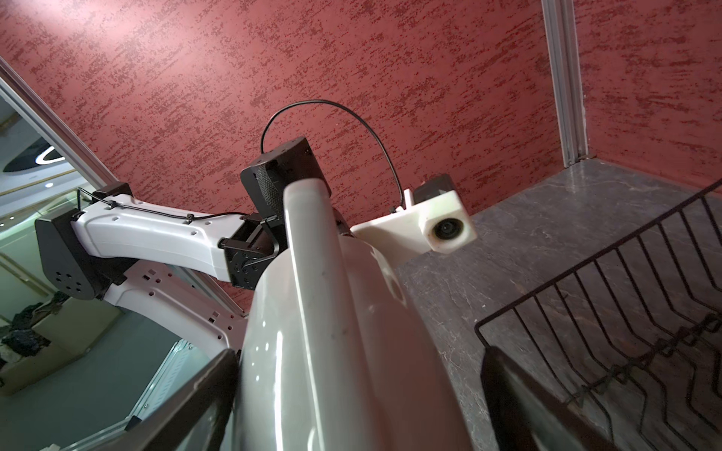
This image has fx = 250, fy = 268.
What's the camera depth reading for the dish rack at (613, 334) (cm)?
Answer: 31.4
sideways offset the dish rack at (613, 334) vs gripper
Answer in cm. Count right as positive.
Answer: +32.1
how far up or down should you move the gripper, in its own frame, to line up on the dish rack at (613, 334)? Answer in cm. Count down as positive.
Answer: +17.4
